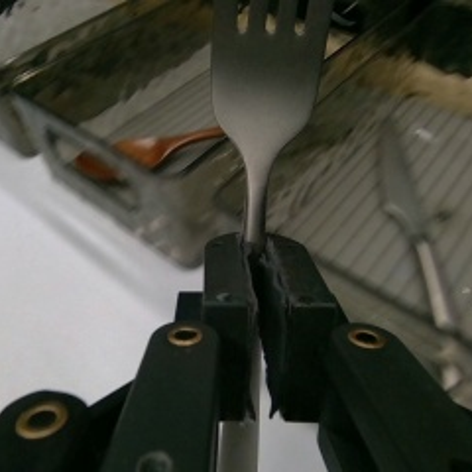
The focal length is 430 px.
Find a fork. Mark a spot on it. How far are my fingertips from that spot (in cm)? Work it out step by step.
Where the fingertips would meet: pixel (241, 260), depth ≈ 11.2 cm
Fork: pixel (264, 56), depth ≈ 8.0 cm
Ahead = object depth − fingertip depth = 8.0 − 11.2 = -3.2 cm
Right of the fingertips ≈ 0.2 cm
Down from the fingertips ≈ -4.0 cm
Straight-line distance = √(ahead² + right² + down²) = √((-3.2)² + 0.2² + (-4.0)²) = 5.1 cm
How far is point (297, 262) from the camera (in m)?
0.085
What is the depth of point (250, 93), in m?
0.082
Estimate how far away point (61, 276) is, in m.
0.263
